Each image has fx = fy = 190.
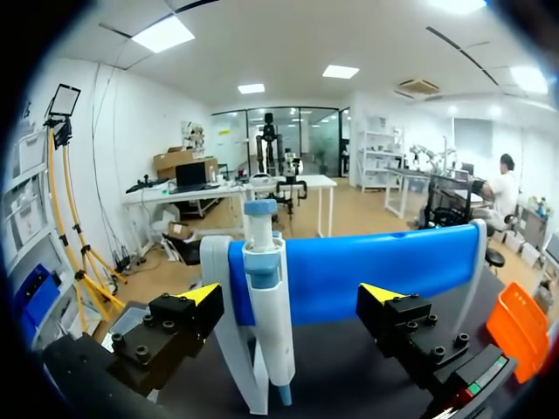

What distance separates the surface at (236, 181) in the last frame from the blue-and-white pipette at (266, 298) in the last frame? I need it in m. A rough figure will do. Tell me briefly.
roughly 1.8m
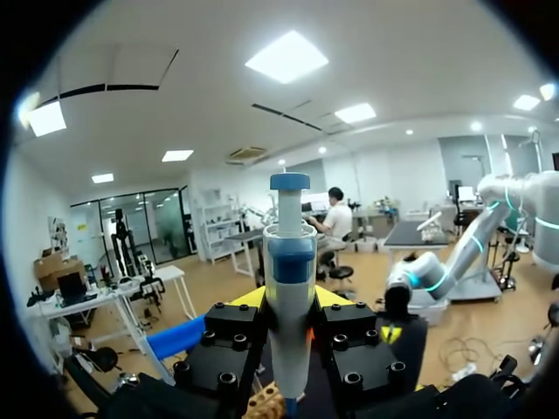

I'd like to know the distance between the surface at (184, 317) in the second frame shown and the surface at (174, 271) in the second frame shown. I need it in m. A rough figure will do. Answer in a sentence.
It comes to 0.8m.
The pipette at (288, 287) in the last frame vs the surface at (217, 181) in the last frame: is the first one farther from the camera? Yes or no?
No.
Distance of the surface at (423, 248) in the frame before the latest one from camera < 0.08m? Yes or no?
No.
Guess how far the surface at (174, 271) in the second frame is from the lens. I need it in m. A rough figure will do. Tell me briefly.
Maybe 1.7m.
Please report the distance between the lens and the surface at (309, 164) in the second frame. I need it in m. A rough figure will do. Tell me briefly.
6.1m or so.
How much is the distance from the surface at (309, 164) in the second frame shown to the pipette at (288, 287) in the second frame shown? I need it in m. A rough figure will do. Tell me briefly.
Approximately 6.4m.
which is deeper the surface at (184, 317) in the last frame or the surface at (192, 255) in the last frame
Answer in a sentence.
The surface at (192, 255) in the last frame is more distant.
